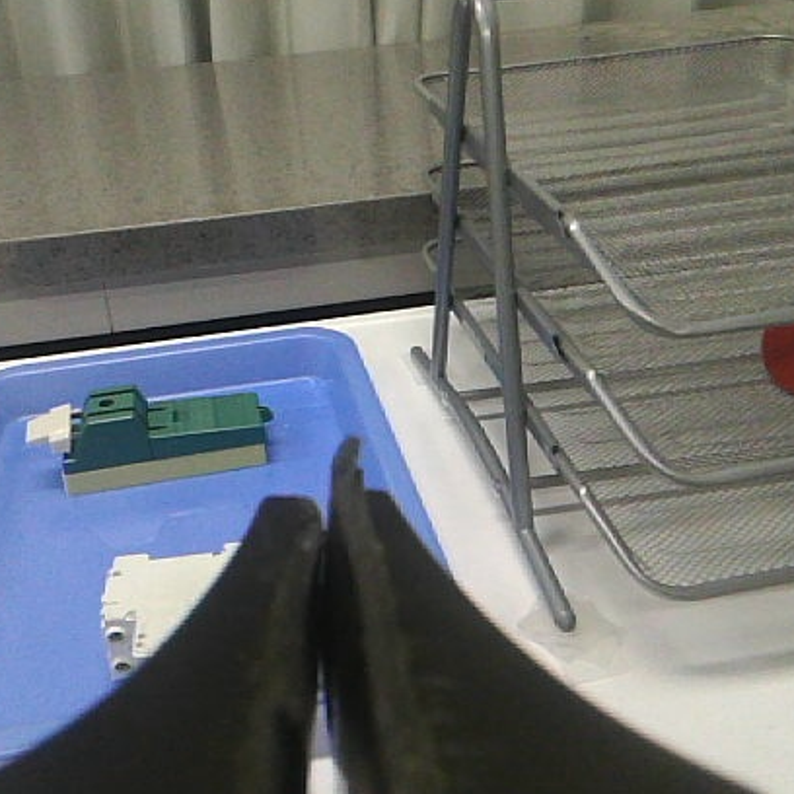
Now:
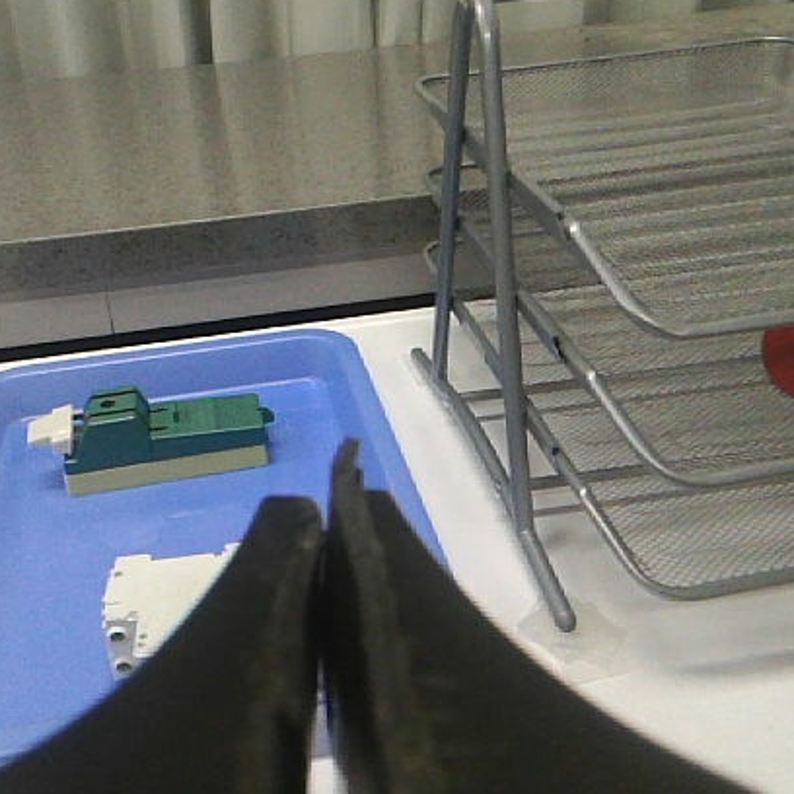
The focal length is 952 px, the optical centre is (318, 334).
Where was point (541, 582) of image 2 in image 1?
[541, 582]
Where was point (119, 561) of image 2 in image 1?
[118, 561]
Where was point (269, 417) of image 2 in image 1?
[268, 416]
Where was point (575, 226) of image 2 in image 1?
[574, 225]
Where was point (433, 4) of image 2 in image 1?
[432, 3]
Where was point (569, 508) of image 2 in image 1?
[568, 508]
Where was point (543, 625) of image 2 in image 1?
[543, 625]
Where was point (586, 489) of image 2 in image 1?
[586, 488]
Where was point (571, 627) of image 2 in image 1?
[570, 627]
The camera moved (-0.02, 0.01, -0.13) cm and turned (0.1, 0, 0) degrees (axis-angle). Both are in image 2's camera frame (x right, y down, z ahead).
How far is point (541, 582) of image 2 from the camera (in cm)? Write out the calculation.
In image 1: (541, 582)
Lens distortion: small
Without the rotation = (541, 582) rotated by (-0.1, 0, 0) degrees = (541, 584)
Shift in y = 584 - 582 = 2 px, too small to triangulate
Depth by eye ~ 45.6 cm
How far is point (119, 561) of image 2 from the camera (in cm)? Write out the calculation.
In image 1: (118, 561)
Lens distortion: small
Without the rotation = (118, 561) rotated by (-0.1, 0, 0) degrees = (118, 563)
Shift in y = 563 - 561 = 2 px, too small to triangulate
Depth by eye ~ 45.0 cm
